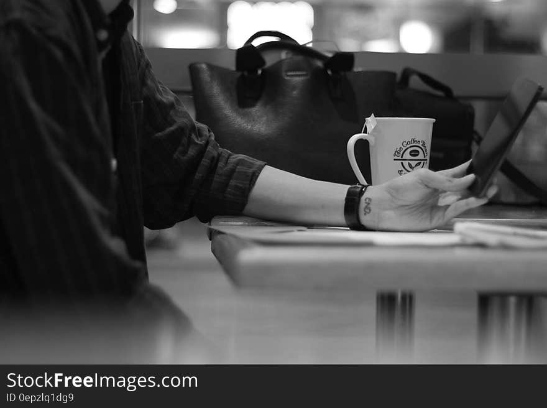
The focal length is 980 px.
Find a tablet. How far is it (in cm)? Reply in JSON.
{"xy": [503, 133], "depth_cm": 121.0}
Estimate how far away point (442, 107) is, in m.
2.18
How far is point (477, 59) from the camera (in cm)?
240.8
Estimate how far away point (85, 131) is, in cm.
108.9
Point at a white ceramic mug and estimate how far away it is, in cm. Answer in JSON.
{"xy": [394, 147], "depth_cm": 147.1}
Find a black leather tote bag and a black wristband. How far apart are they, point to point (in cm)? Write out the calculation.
Black leather tote bag: at (292, 106), depth ≈ 192.3 cm
Black wristband: at (353, 206), depth ≈ 138.9 cm
Offset in the image plane ≈ 21.0 cm
Depth offset = 192.3 - 138.9 = 53.4 cm
Distance = √(offset in the image plane² + depth offset²) = √(21.0² + 53.4²) = 57.4 cm
